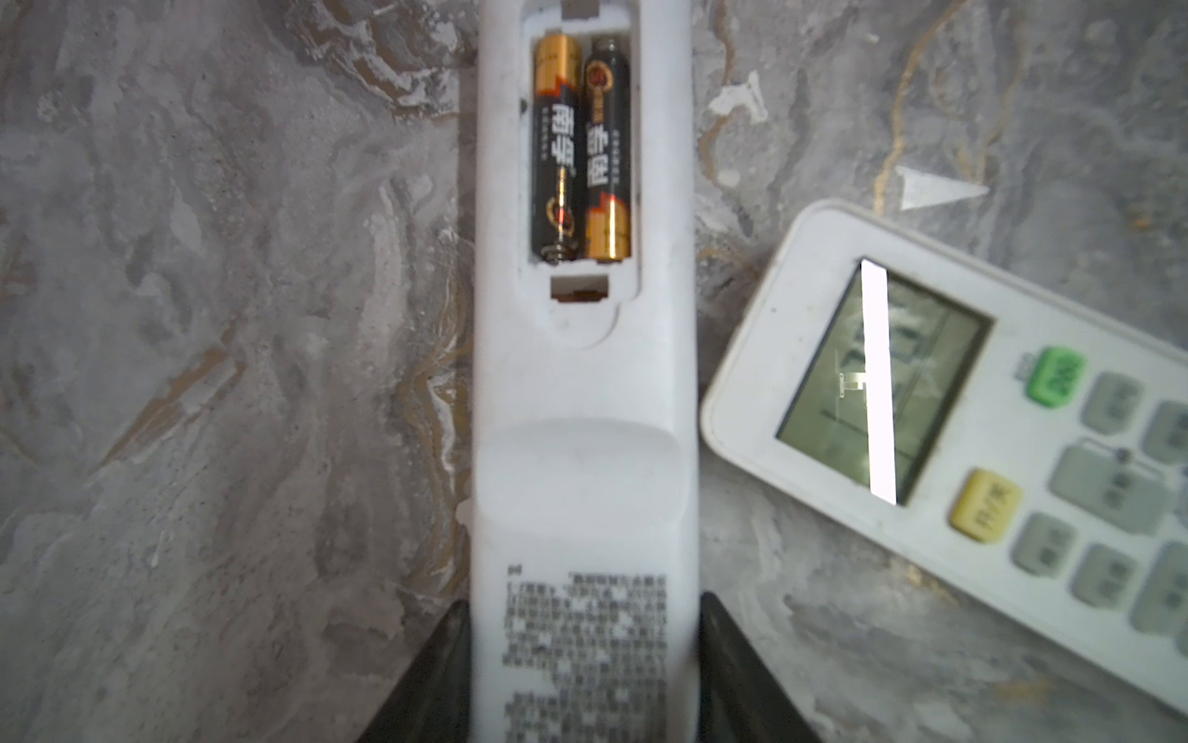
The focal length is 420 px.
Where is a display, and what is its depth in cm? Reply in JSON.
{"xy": [897, 326], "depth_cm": 8.1}
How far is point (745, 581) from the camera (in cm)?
9.7
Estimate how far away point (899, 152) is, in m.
0.098
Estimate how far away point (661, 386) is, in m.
0.081
